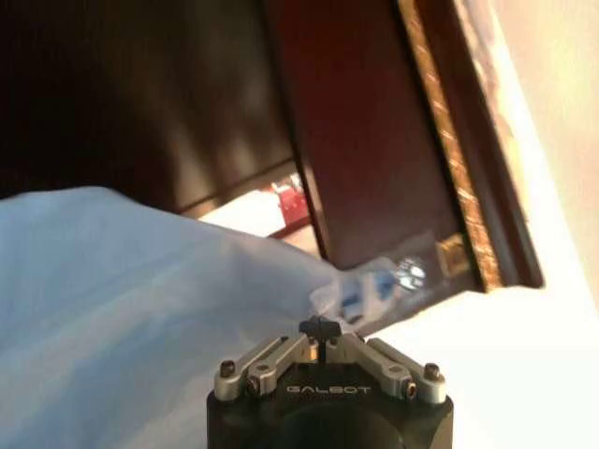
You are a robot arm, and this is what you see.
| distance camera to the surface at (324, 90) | 334mm |
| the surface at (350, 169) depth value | 328mm |
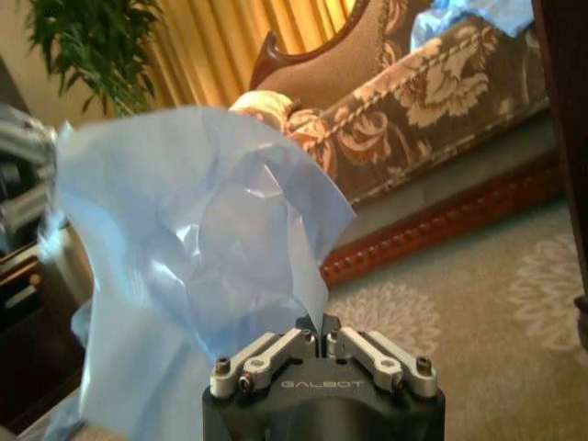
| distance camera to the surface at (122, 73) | 1875mm |
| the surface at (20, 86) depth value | 1847mm |
